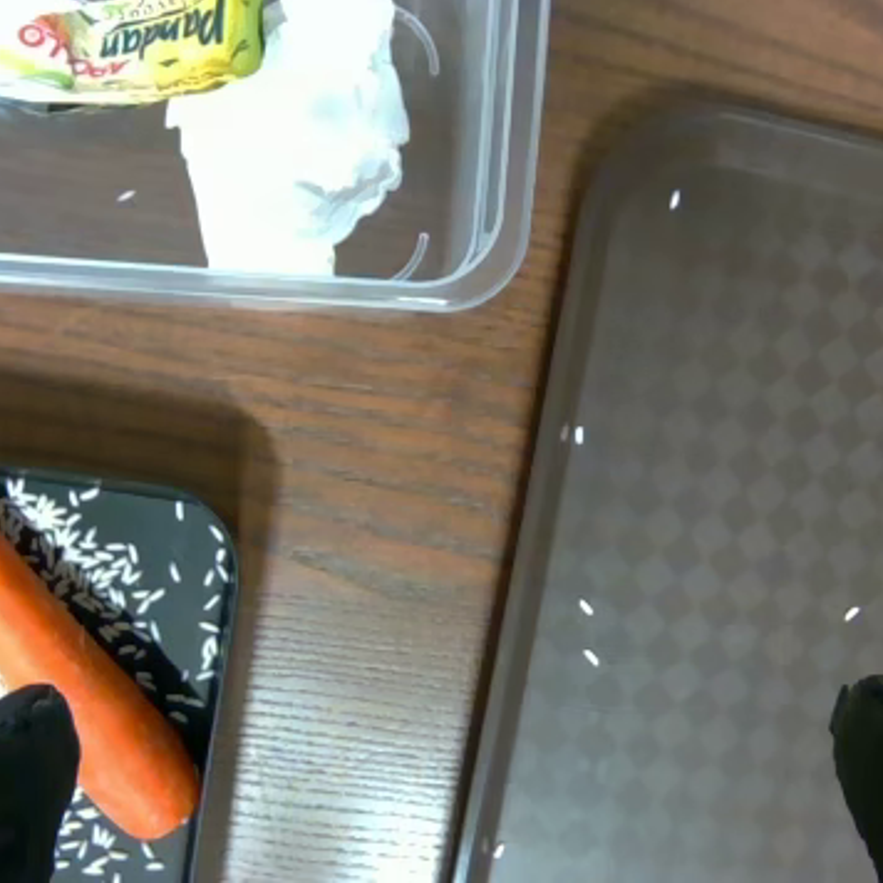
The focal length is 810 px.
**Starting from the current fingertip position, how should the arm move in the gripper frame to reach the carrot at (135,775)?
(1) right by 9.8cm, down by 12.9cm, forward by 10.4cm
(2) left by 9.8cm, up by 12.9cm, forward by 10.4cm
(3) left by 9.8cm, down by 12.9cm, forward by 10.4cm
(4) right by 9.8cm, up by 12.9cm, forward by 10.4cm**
3

